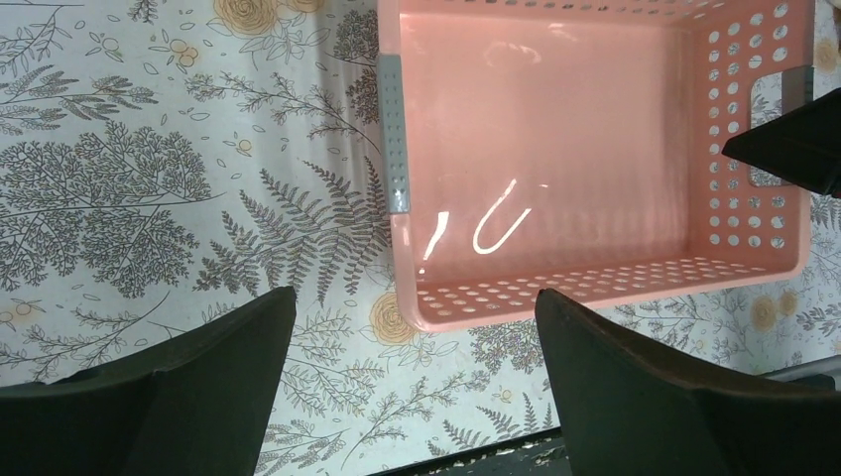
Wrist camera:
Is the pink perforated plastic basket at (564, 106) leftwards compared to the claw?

No.

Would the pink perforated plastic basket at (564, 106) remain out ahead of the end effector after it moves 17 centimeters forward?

Yes.

